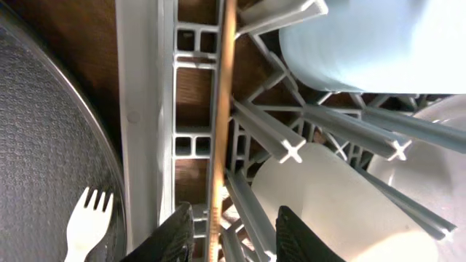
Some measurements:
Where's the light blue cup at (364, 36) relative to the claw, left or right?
right
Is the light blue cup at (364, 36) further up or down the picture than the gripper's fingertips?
up
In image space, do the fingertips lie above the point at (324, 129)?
no
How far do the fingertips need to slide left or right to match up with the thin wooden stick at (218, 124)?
left: 0.9 centimetres
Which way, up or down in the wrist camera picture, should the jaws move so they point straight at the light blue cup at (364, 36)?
up
